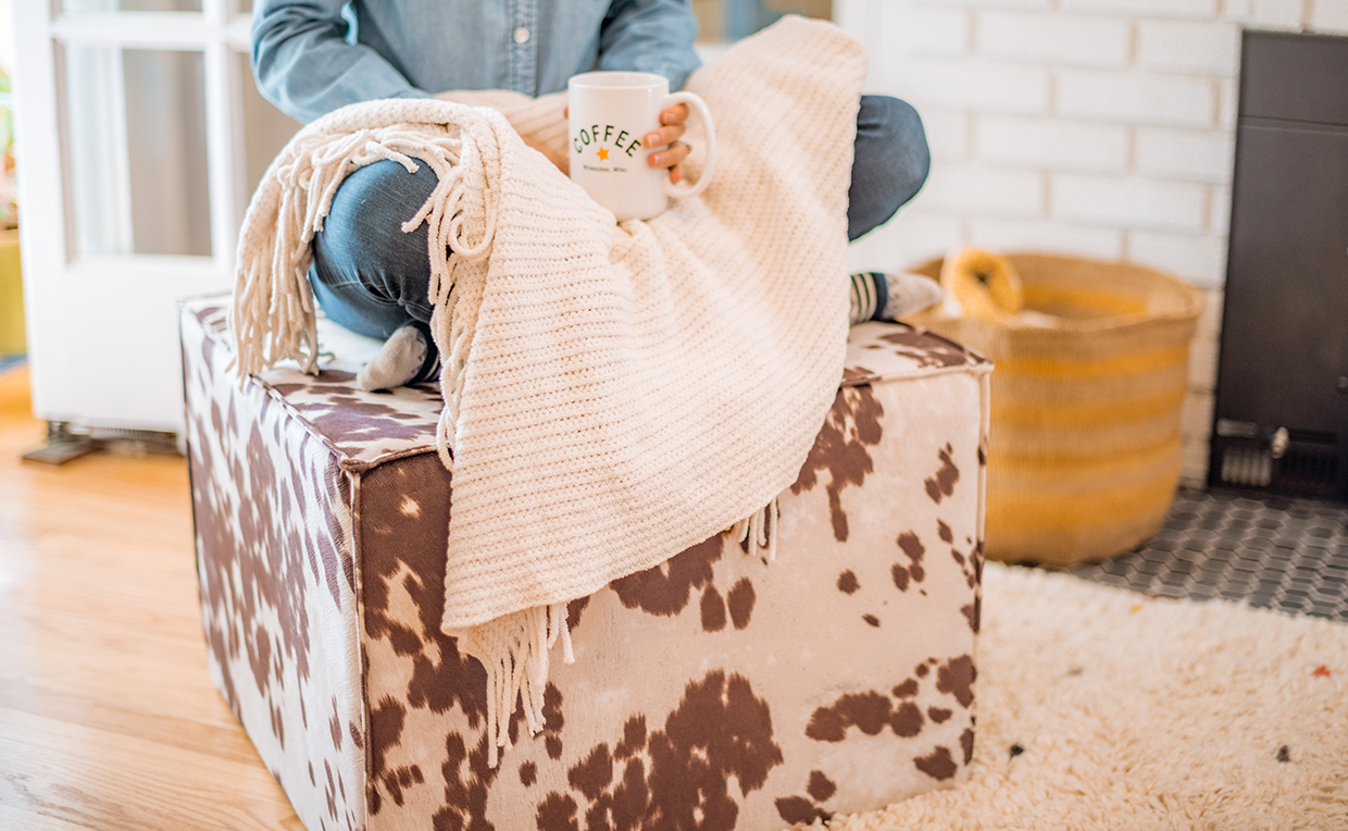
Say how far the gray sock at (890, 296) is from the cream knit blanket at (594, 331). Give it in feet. 1.3 feet.
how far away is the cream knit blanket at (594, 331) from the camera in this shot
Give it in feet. 4.4 feet.
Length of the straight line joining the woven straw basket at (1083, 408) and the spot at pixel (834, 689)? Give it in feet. 2.0 feet.
